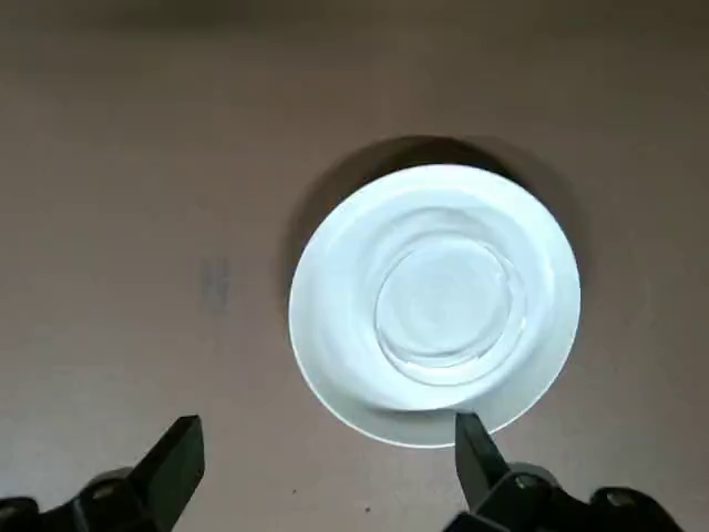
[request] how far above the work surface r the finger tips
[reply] The tips are 0.129 m up.
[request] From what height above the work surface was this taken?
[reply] The camera is at 0.270 m.
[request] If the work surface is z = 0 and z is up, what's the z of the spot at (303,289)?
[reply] Its height is 0.015 m.
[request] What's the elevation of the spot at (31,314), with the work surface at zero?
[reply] It's 0.000 m up.
